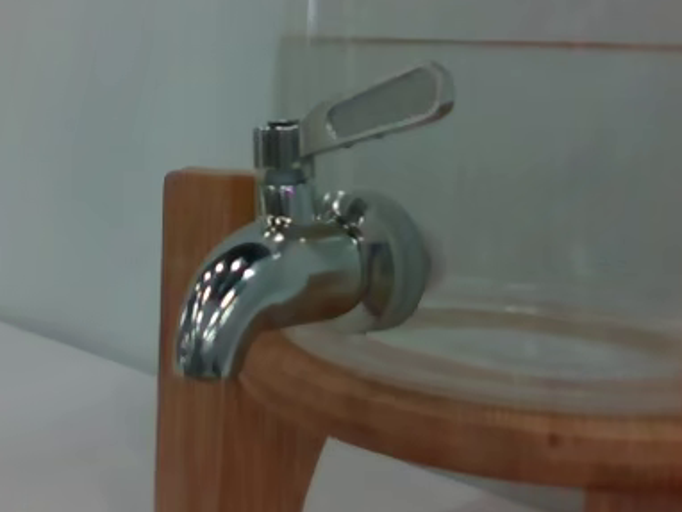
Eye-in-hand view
Compare the depth of point (575,175) and point (106,416). Which is farther? point (106,416)
Identify the one closer to the camera: point (440,330) or point (90,482). point (440,330)
How far is point (422,56) from where the picture was taken? about 25.0 centimeters
Checking: how far is point (440,330) from point (106,416)? about 34.5 centimeters
I need the actual distance from point (675,104) to point (575,175), not the on-screen one. about 2.9 centimeters
